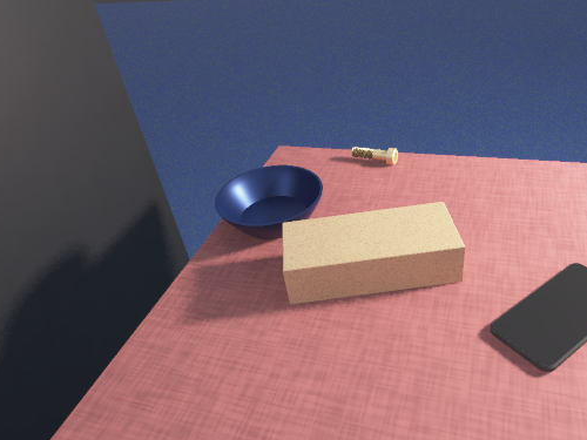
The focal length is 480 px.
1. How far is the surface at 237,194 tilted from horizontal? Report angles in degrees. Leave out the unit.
58
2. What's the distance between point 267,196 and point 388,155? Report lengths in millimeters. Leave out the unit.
190
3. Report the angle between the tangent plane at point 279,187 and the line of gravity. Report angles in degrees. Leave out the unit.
36
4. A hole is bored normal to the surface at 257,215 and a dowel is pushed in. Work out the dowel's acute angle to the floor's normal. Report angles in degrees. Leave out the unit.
0
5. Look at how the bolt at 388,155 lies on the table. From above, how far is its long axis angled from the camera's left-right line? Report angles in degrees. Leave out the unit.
27
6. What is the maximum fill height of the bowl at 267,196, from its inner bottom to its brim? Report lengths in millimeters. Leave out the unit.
36
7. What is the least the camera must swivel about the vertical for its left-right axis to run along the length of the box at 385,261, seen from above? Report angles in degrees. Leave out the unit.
1
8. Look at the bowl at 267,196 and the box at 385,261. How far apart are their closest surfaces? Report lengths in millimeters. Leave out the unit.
9
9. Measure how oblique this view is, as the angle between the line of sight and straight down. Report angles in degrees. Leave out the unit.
54
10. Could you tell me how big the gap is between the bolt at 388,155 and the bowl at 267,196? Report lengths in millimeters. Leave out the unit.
111
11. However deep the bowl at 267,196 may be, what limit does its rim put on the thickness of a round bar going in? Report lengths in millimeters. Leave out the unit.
134
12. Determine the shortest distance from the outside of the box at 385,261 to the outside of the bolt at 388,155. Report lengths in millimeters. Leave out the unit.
171
